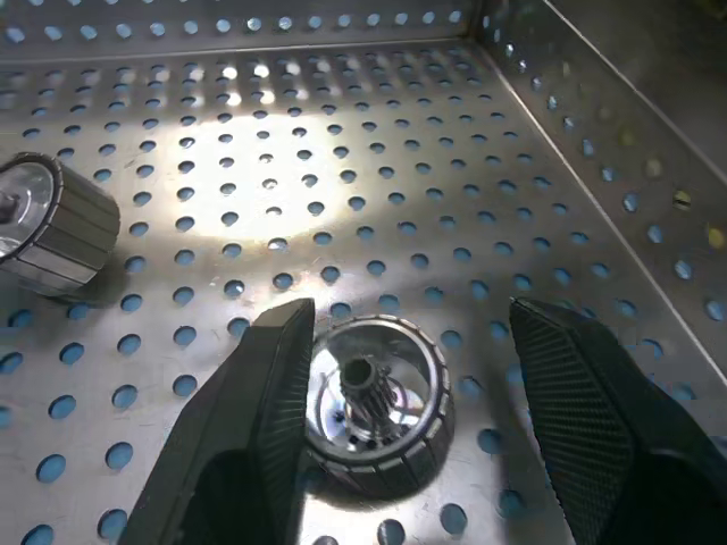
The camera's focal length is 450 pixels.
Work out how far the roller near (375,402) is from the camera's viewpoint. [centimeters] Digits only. 9.1
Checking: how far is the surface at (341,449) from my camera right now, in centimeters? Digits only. 9.1
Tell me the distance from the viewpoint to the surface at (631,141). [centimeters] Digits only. 15.1
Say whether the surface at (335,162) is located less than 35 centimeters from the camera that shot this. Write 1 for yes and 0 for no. 1
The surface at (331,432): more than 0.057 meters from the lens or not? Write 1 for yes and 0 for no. 1
